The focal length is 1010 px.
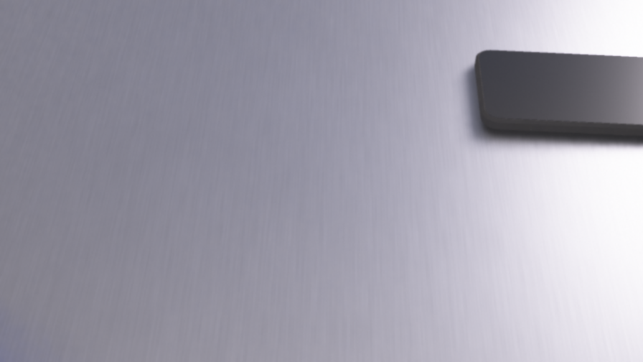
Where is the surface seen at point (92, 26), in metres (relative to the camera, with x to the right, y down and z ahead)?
(-0.144, -0.097, 0.635)

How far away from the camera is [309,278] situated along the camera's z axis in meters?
0.491

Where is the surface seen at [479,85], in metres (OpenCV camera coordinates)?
(0.092, -0.056, 0.592)

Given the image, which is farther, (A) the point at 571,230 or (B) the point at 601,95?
(B) the point at 601,95

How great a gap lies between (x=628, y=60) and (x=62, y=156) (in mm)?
338

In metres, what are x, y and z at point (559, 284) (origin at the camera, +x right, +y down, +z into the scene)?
(0.116, 0.050, 0.492)

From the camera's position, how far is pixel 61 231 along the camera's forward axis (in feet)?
1.668

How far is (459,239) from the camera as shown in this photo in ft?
1.679

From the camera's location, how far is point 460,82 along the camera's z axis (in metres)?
0.605

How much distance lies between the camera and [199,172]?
21.35 inches

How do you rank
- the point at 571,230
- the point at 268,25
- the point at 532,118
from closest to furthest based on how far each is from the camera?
1. the point at 571,230
2. the point at 532,118
3. the point at 268,25

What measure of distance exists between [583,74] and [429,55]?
0.093 m

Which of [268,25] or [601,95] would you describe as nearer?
[601,95]

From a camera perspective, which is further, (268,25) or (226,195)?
(268,25)

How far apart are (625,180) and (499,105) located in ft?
0.270

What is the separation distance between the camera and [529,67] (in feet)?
1.980

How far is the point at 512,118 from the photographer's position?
56.9cm

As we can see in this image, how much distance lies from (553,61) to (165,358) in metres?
0.302

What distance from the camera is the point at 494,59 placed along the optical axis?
608 millimetres

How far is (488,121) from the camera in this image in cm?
57.1

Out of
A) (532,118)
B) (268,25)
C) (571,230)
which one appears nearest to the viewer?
(571,230)

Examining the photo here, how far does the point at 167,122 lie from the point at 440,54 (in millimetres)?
175

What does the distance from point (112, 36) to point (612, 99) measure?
1.002 feet
